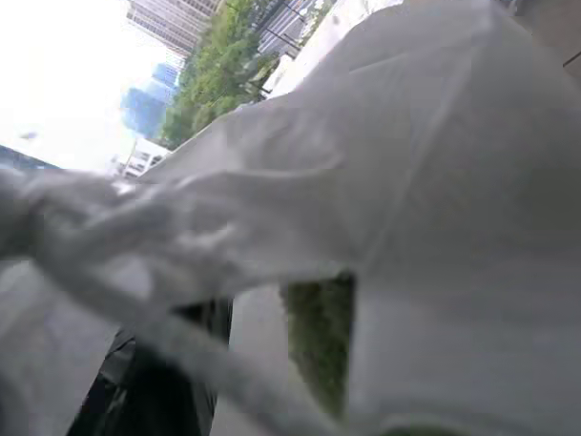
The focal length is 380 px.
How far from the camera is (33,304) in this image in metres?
0.064

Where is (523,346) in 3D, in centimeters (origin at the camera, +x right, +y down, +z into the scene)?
(4.1, 2.3, 6.7)

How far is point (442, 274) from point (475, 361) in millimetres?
16

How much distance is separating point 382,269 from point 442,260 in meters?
0.012

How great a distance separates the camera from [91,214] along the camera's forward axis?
0.068 m

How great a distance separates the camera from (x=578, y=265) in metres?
0.083

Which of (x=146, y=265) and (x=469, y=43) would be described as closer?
(x=146, y=265)

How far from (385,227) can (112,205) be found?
52 mm

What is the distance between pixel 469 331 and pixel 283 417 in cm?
3.5

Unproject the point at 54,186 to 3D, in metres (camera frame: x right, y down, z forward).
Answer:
(-0.043, -0.006, 0.068)

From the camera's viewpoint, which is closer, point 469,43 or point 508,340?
point 508,340

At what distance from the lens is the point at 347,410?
0.189ft

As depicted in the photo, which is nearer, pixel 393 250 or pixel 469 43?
pixel 393 250

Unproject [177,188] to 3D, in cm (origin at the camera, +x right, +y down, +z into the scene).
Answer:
(-2.3, -0.6, 7.7)

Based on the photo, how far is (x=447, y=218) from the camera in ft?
0.243

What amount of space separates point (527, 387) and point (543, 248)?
32 mm

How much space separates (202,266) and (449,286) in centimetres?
4.6

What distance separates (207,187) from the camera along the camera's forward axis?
0.255 feet

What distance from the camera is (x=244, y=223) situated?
74 millimetres

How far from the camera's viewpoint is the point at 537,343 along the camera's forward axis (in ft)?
0.223

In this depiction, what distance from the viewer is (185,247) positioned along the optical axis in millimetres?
69
